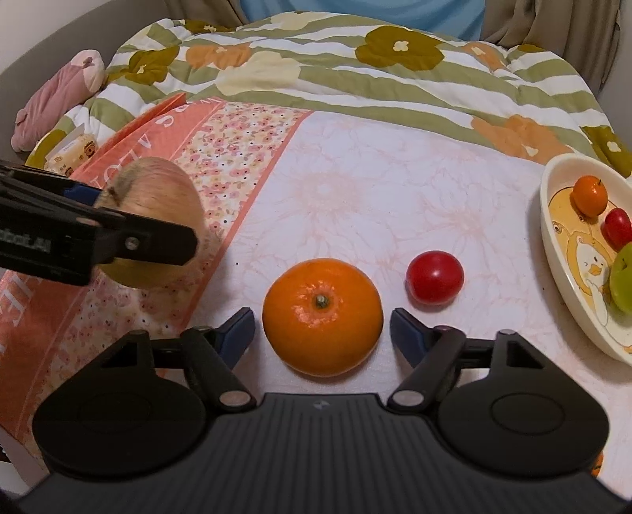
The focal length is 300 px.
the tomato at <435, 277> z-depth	15 centimetres.
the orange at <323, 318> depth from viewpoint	12 centimetres.
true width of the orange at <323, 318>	5 centimetres.
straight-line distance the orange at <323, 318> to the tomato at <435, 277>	7 centimetres.
